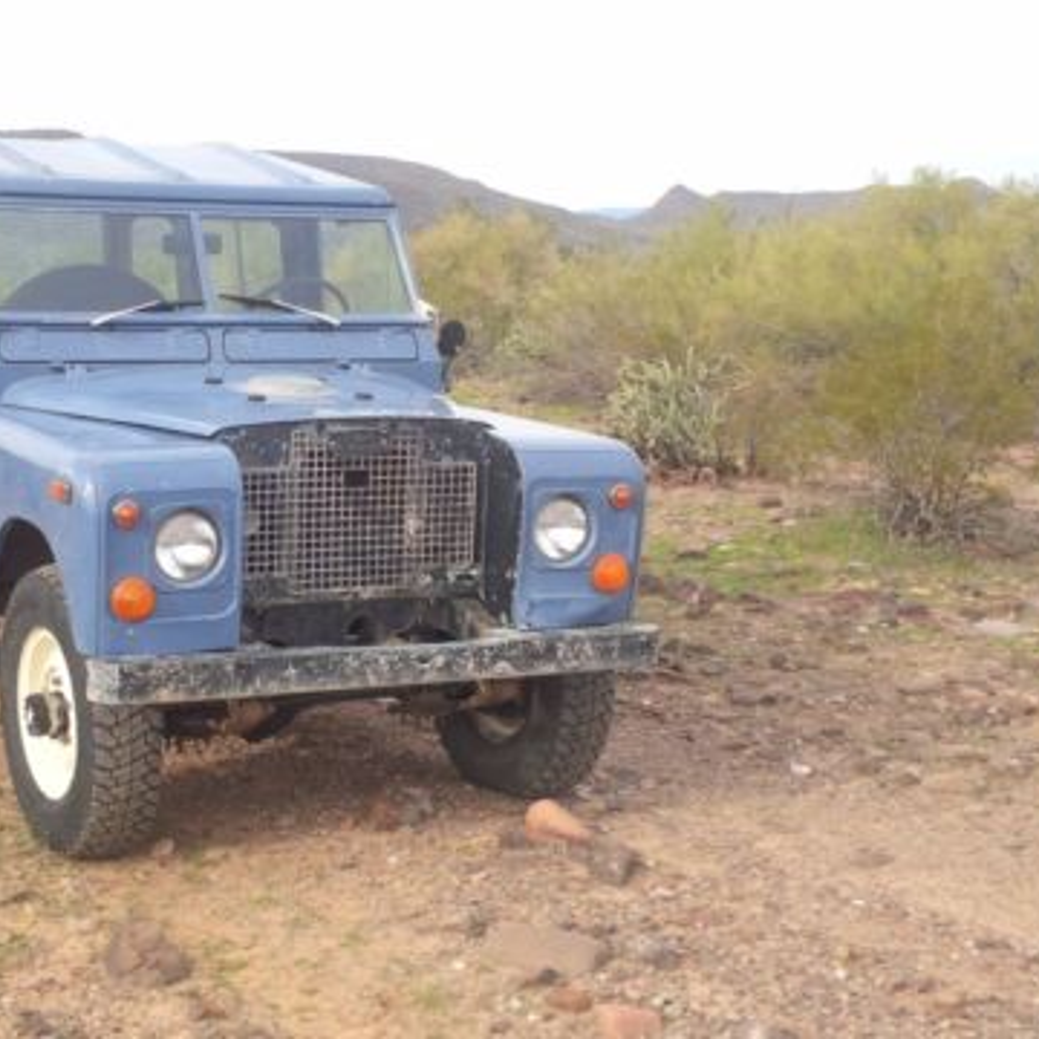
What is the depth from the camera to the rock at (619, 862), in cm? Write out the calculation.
Opposite edges: (587, 863), (645, 863)
Real size parallel to the image plane ~ 16.5 cm
Apparent size = 645 - 587 = 58 px
Focal length ~ 1780 px
Distance from the camera = focal length * real size / apparent size = 1780 * 16.5 / 58 = 506.4 cm
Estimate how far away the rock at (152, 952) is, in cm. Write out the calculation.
Opposite edges: (101, 959), (191, 959)
Real size parallel to the image plane ~ 23.0 cm
Apparent size = 191 - 101 = 90 px
Distance from the camera = focal length * real size / apparent size = 1780 * 23.0 / 90 = 454.9 cm
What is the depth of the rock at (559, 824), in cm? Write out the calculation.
Opposite edges: (523, 822), (594, 833)
Real size parallel to the image plane ~ 21.8 cm
Apparent size = sqrt((594 - 523)**2 + (833 - 822)**2) = 72 px
Distance from the camera = focal length * real size / apparent size = 1780 * 21.8 / 72 = 538.9 cm
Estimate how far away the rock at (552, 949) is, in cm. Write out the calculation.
Opposite edges: (481, 942), (608, 956)
Real size parallel to the image plane ~ 32.3 cm
Apparent size = sqrt((608 - 481)**2 + (956 - 942)**2) = 128 px
Distance from the camera = focal length * real size / apparent size = 1780 * 32.3 / 128 = 449.2 cm
